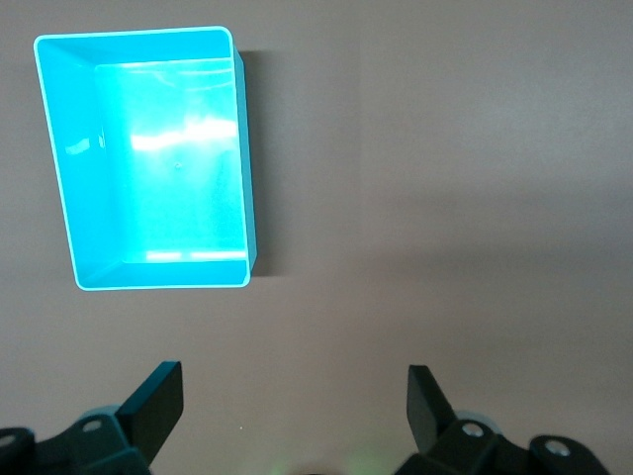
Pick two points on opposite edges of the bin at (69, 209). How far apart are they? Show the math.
True span ≈ 32.2 cm
Edges: (137, 31), (154, 288)
Span in pixels = sqrt((154 - 137)^2 + (288 - 31)^2) = 258 px
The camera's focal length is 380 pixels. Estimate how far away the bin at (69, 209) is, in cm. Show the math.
Distance from the camera = focal length * true span / span in pixels = 380 * 32.2 / 258 = 47.4 cm
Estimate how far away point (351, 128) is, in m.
0.56
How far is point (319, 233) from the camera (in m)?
0.60
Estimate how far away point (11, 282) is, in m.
0.63
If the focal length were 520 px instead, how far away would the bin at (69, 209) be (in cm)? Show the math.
Distance from the camera = focal length * true span / span in pixels = 520 * 32.2 / 258 = 64.9 cm
